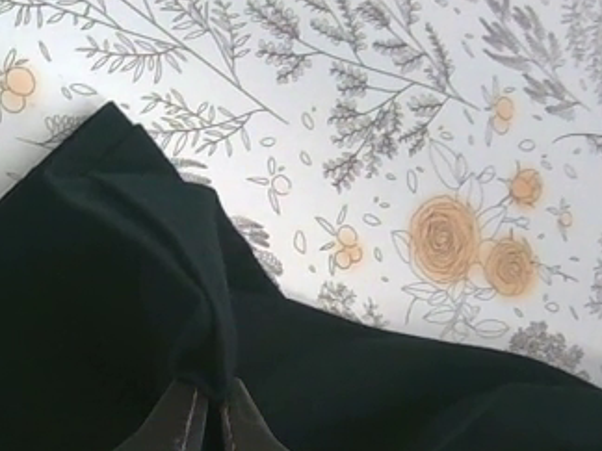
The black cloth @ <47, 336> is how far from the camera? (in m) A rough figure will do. 0.23
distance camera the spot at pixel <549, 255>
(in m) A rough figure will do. 0.37
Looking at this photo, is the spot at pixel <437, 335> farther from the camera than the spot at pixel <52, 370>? yes
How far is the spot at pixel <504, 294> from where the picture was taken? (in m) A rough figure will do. 0.35
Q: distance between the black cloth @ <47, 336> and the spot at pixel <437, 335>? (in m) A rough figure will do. 0.18
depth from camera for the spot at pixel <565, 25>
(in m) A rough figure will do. 0.38
